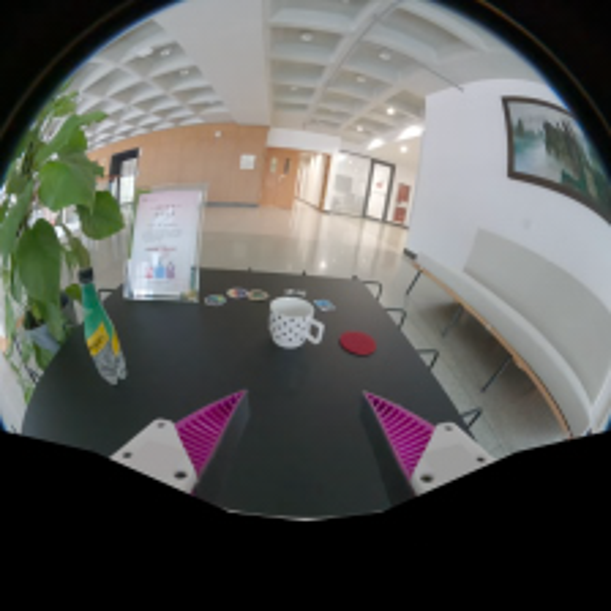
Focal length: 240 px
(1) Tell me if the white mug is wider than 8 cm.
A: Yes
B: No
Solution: A
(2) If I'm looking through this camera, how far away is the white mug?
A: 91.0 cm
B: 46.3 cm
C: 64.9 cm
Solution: B
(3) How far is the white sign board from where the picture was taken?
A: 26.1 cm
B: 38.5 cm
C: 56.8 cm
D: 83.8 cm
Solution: C
